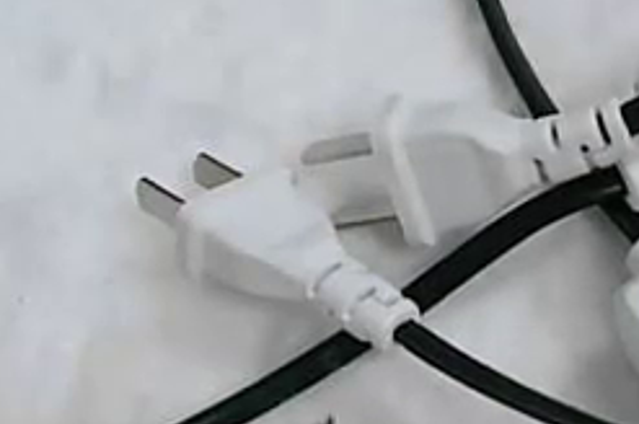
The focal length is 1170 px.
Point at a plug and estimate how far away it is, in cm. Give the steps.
Pixel: (252, 236)
Edges: (261, 295), (299, 191)
Size in pixels = sqrt((299 - 261)^2 + (295 - 191)^2) = 111 px
Actual size ≈ 1.6 cm
Depth = focal length * actual size / size in pixels = 1170 * 1.6 / 111 = 16.9 cm
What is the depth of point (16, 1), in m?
0.20
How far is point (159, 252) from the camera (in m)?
0.18
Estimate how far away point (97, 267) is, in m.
0.19
